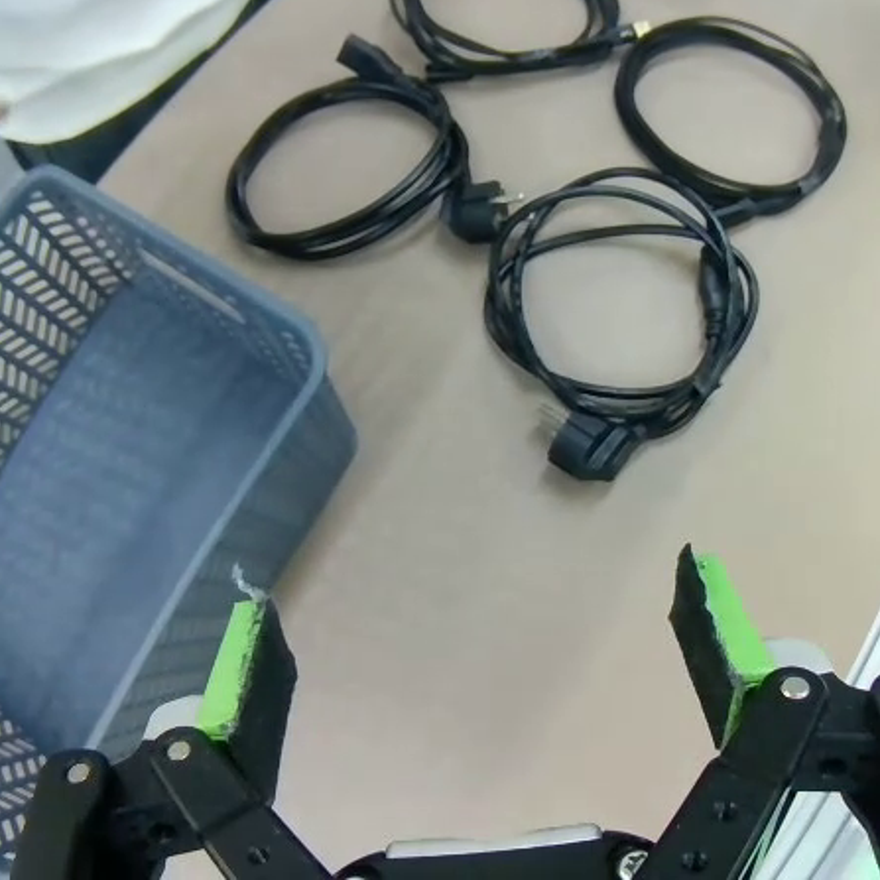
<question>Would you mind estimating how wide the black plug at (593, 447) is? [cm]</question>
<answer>4.0 centimetres.</answer>
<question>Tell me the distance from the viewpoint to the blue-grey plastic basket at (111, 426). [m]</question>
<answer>0.402 metres.</answer>
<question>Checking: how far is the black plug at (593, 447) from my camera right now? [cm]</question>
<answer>36.5 centimetres.</answer>
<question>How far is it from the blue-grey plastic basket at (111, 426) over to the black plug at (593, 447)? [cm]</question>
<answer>29.2 centimetres.</answer>
